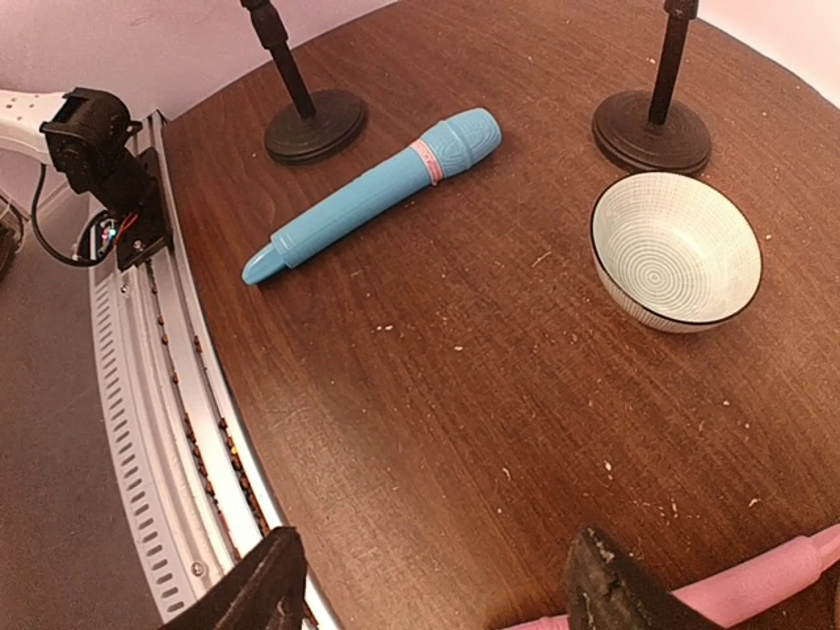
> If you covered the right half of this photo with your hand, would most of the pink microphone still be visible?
no
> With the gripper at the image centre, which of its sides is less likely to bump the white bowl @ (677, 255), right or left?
left
